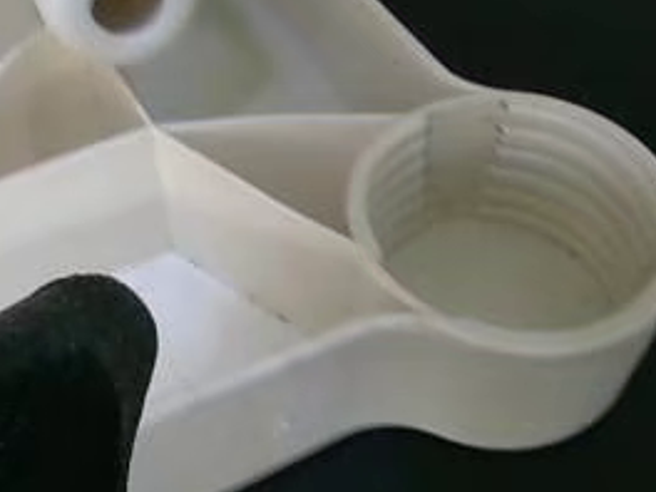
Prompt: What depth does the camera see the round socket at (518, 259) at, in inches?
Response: 7.7 in

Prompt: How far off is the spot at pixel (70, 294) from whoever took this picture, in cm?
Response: 9.2 cm

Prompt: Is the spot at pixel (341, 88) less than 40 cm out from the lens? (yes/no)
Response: Yes

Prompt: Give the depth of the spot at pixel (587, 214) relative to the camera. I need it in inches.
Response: 7.5 in

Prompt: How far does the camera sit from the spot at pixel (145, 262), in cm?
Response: 20.6 cm

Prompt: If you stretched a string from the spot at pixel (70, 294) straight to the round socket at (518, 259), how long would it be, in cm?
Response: 11.9 cm

